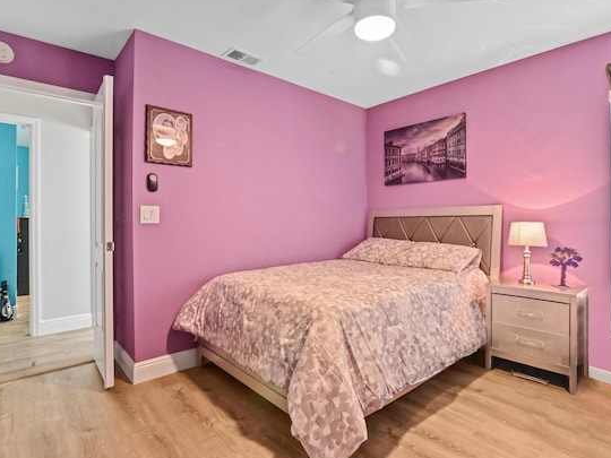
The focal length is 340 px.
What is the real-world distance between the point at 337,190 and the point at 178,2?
228 centimetres

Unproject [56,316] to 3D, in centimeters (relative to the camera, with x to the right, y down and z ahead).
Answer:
(-262, 92, 367)

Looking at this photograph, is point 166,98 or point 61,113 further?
point 61,113

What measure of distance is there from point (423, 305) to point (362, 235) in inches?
80.0

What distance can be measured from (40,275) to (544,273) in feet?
15.6

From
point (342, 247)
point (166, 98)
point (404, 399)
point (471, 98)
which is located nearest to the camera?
point (404, 399)

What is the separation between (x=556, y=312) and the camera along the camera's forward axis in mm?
2284

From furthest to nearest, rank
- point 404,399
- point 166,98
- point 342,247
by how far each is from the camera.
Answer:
1. point 342,247
2. point 166,98
3. point 404,399

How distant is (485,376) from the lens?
2525 millimetres

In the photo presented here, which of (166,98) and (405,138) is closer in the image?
(166,98)

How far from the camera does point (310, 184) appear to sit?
11.8ft

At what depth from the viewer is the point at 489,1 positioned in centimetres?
208

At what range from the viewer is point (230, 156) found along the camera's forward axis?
2.96 meters

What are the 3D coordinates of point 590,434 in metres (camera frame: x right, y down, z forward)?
(1.53, 1.11, 1.79)

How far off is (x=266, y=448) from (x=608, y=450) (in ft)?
5.62

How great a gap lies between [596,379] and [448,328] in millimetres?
1230

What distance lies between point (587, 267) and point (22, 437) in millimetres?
3756

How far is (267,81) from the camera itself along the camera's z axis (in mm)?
3224

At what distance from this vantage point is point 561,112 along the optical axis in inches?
103

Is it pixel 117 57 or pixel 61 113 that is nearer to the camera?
pixel 117 57

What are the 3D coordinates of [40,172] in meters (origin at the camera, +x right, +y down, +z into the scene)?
(-2.74, -0.59, 3.62)

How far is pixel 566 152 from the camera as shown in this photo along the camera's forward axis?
259 cm

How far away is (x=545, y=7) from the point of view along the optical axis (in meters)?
2.12
